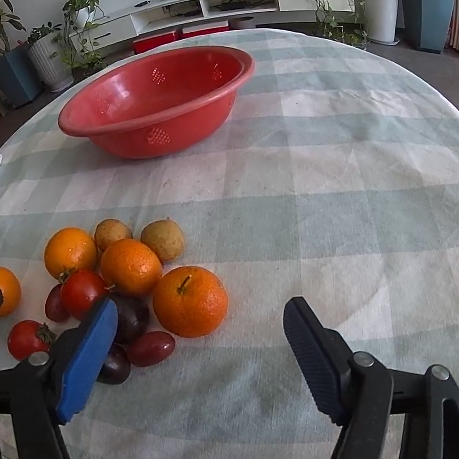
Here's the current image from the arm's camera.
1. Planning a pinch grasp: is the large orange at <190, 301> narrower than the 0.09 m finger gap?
yes
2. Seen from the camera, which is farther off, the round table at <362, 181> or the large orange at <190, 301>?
round table
